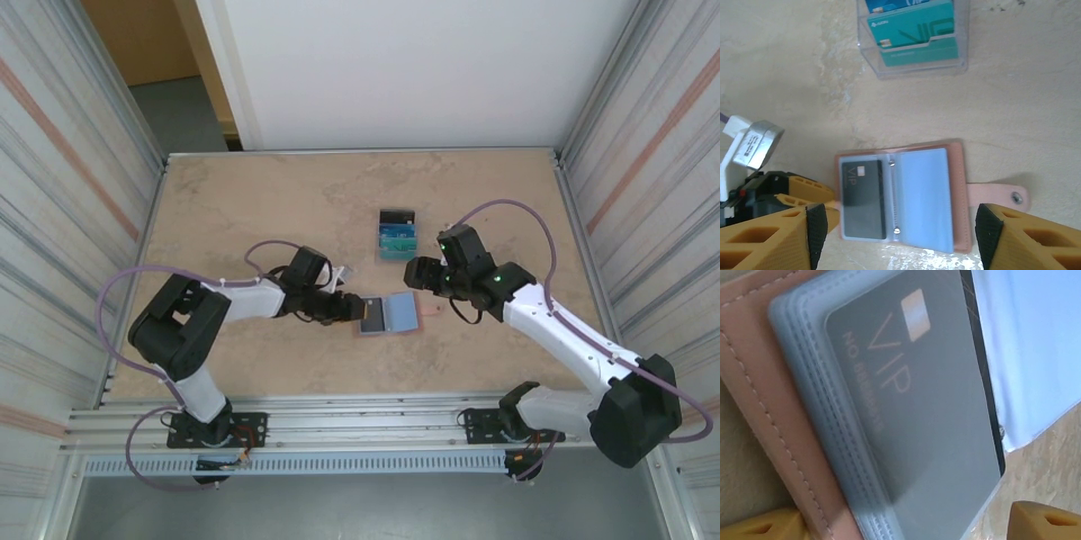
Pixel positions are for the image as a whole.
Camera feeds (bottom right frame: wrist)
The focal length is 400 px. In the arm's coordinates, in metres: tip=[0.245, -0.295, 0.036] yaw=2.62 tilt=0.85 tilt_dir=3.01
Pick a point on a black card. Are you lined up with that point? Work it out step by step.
Black card: at (906, 410)
Spot straight below the gripper: (883, 510)
Error right in the image ≈ 0.008 m
Error up in the image ≈ 0.024 m
Image right, in the arm's axes = (cos(yaw), sin(yaw)) = (cos(2.62), sin(2.62)) = (-0.867, 0.498)
Image up, in the arm's axes = (-sin(yaw), cos(yaw)) = (-0.498, -0.867)
Move = error right * image right + error up * image up = 0.008 * (-0.867, 0.498) + 0.024 * (-0.498, -0.867) = (-0.019, -0.017) m
Target = tip + move = (0.245, -0.295) + (-0.019, -0.017) = (0.226, -0.312) m
Length of the move = sqrt((-0.019)^2 + (-0.017)^2) = 0.025 m
Lined up (within 0.02 m)? 0.025 >= 0.02, so no
